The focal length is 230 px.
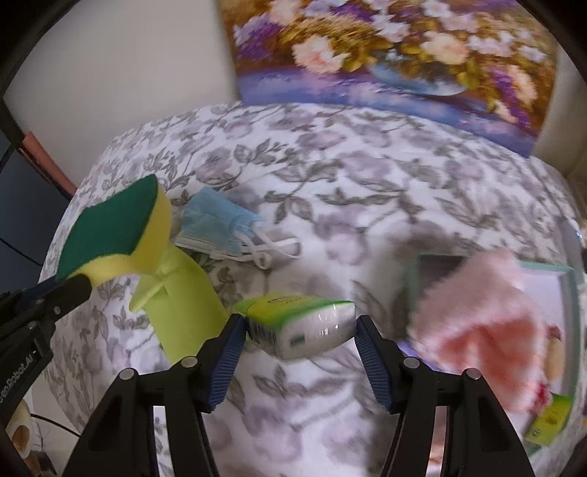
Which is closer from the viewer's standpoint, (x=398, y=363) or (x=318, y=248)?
(x=398, y=363)

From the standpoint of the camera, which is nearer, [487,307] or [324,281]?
[487,307]

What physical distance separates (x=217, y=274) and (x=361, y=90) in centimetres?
35.0

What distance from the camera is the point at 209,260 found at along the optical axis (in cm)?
22.8

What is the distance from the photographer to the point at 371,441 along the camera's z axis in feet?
0.46

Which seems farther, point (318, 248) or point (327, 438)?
point (318, 248)

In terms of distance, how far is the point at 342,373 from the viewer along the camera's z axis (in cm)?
16.9

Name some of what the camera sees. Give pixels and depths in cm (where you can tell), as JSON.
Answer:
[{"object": "lime cloth", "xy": [183, 305], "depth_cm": 20.5}, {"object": "pink fluffy cloth", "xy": [481, 327]}, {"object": "flower painting", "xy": [396, 55]}, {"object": "tissue pack", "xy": [301, 327], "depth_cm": 9.4}, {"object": "blue mask", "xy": [220, 228], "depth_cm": 20.9}, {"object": "small green-and-yellow packet", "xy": [550, 422]}]

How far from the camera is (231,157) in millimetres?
290

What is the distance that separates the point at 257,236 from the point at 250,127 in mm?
210

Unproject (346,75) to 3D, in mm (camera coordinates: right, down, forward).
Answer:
(78, -291, 266)

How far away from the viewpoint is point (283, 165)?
265mm

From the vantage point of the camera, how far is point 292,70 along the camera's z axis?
277mm

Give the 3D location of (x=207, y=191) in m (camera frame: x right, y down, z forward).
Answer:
(-0.100, -0.074, 0.227)

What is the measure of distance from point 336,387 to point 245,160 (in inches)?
11.32

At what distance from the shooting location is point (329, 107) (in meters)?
0.31

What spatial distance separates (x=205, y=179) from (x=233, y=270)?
149 mm

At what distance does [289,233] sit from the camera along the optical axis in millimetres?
227
